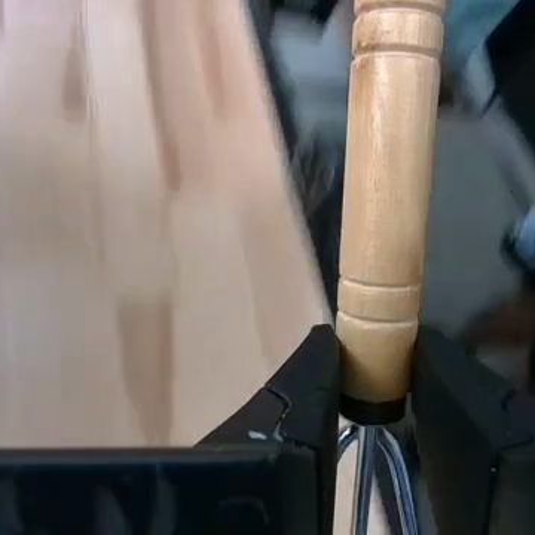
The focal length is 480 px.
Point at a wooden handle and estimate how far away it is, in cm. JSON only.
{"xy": [397, 28], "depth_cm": 8.4}
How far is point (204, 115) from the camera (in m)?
0.352
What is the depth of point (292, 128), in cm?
38.5
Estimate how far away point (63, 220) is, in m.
0.276
